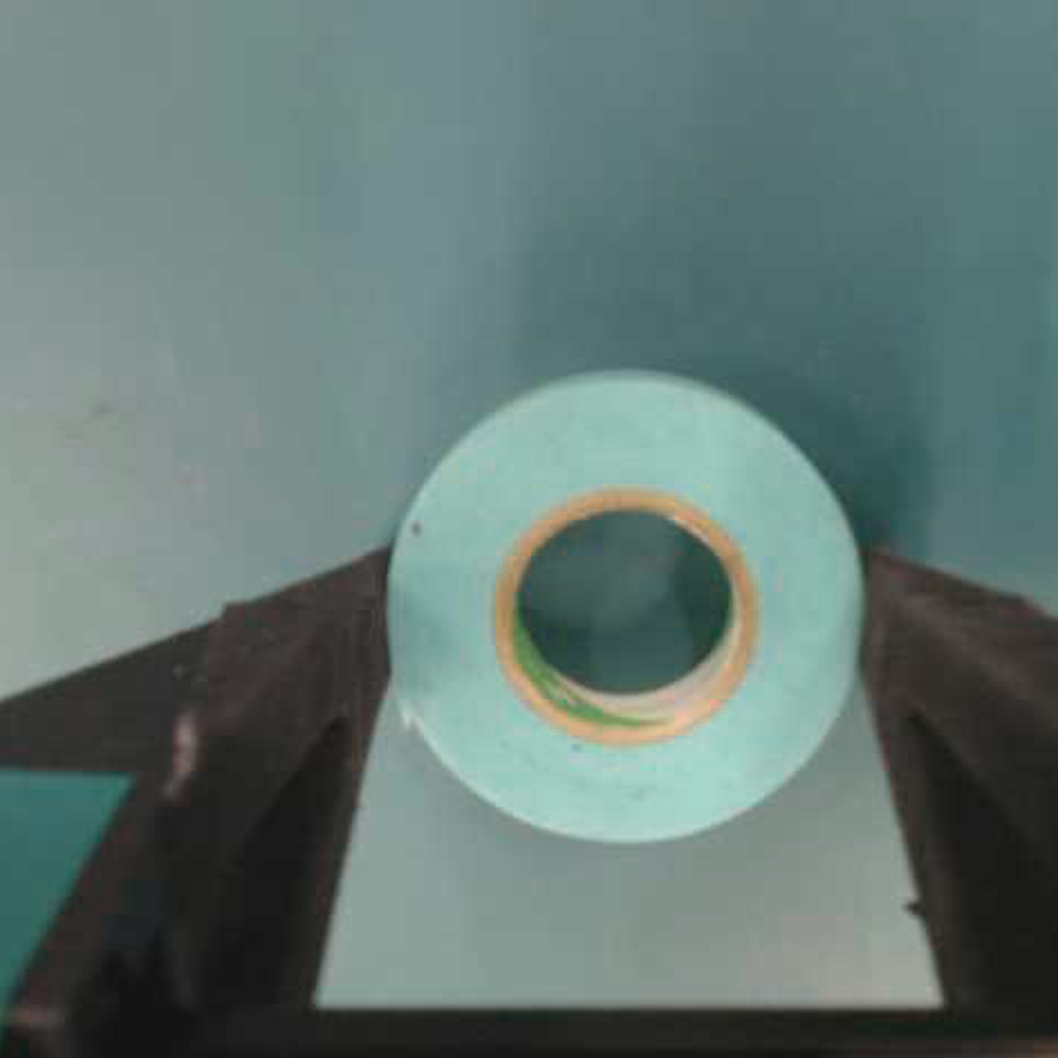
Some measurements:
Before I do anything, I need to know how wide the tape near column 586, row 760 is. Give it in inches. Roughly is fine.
About 2 in, judging by the image.
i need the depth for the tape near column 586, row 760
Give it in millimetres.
It's 166 mm away.
